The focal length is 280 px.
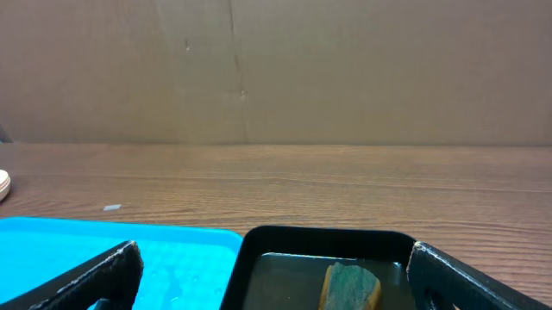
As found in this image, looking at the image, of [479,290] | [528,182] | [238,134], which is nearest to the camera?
[479,290]

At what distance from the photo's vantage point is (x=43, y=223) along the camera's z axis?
409mm

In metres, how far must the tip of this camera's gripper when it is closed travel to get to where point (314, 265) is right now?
0.247

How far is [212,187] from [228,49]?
0.925ft

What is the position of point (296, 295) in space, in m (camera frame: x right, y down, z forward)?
(0.023, 0.146, 0.286)

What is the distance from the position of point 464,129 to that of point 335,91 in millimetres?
280

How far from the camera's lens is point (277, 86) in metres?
0.590

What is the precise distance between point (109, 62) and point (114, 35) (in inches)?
2.45

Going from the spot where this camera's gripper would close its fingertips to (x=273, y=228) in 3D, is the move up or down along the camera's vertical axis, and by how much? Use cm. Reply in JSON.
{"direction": "down", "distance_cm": 5.2}

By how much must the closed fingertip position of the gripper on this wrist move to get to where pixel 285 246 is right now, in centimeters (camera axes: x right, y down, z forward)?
(1.5, 7.5, 23.7)

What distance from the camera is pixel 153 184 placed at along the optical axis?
519mm

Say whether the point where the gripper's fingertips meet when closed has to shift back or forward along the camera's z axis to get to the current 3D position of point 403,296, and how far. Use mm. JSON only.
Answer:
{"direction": "forward", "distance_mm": 182}

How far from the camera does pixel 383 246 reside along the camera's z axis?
31.0cm

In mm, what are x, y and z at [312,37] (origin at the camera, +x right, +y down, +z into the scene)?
(75, -224, 536)

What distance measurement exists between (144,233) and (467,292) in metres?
0.394

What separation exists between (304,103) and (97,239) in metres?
0.440

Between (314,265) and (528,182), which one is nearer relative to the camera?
(314,265)

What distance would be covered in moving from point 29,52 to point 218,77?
45.2 centimetres

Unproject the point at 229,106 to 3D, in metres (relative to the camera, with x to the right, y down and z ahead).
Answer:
(-0.098, -0.107, 0.627)

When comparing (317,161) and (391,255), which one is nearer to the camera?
(391,255)

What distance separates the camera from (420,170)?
50.4cm

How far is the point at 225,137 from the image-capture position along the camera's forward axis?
66.5cm

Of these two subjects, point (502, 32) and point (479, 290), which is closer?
point (479, 290)

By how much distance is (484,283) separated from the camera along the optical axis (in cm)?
6.4

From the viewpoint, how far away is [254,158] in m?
0.591

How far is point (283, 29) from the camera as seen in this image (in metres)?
0.536

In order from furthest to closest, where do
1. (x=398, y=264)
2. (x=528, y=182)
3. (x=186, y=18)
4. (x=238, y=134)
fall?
(x=238, y=134) → (x=186, y=18) → (x=528, y=182) → (x=398, y=264)
